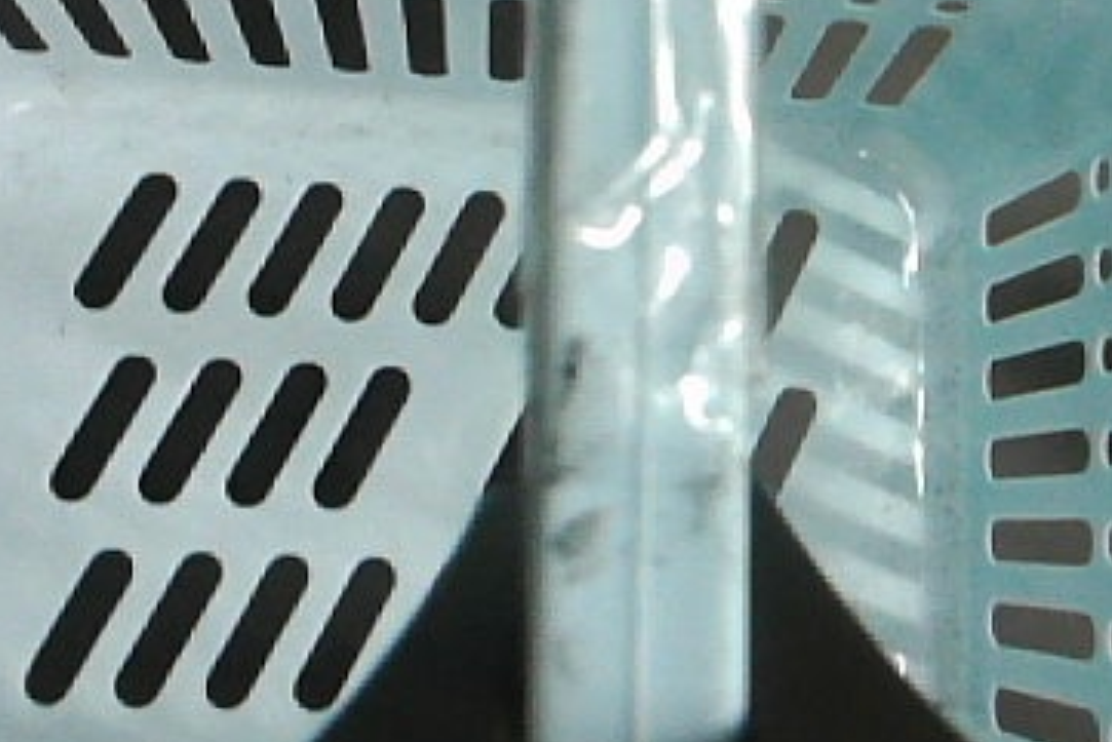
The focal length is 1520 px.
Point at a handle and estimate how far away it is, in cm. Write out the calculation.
Pixel: (645, 303)
Opposite edges: (528, 270), (756, 270)
Size in the image = 756 - 528 = 228 px
Actual size ≈ 1.3 cm
Depth = focal length * actual size / size in the image = 1520 * 1.3 / 228 = 8.7 cm
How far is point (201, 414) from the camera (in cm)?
32.9
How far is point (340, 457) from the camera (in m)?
0.33
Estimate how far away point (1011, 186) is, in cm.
30.8
